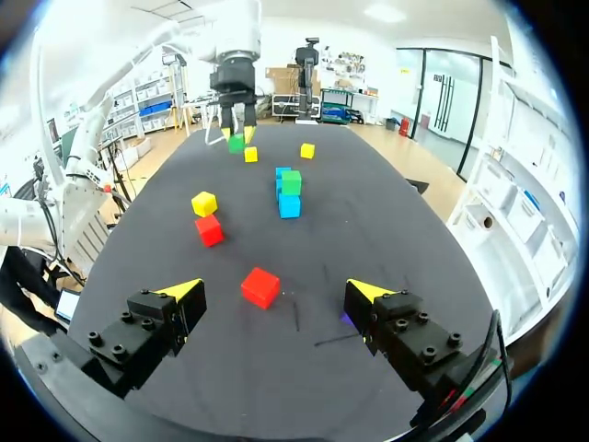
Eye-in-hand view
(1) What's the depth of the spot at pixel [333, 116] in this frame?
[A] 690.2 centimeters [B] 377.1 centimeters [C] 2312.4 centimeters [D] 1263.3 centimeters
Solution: [B]
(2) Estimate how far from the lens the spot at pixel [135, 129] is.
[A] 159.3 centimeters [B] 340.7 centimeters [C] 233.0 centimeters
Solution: [B]
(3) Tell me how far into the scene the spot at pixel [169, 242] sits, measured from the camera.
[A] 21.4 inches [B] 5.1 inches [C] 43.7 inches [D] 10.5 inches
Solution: [D]
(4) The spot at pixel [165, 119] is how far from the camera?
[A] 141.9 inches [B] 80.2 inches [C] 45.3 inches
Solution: [A]
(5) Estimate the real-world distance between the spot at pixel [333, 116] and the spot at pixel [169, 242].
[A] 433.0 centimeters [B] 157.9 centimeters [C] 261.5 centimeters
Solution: [A]
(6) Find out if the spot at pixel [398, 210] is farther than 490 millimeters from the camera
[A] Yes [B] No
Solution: [B]
